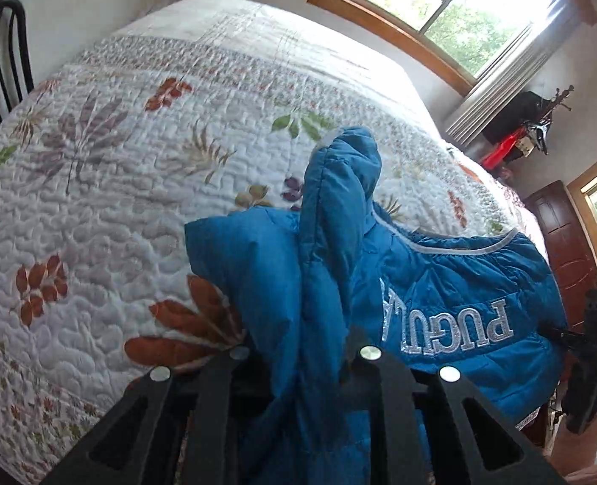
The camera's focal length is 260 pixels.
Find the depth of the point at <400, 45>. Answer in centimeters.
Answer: around 139.4 centimeters
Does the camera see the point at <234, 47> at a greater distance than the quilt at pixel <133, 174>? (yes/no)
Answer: yes
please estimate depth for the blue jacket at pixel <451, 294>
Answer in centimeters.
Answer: around 25.6 centimeters
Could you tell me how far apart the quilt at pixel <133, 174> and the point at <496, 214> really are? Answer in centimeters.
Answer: around 89.0 centimeters
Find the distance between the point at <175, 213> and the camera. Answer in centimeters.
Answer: around 24.8 centimeters
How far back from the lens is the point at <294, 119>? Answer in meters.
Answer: around 0.398 meters
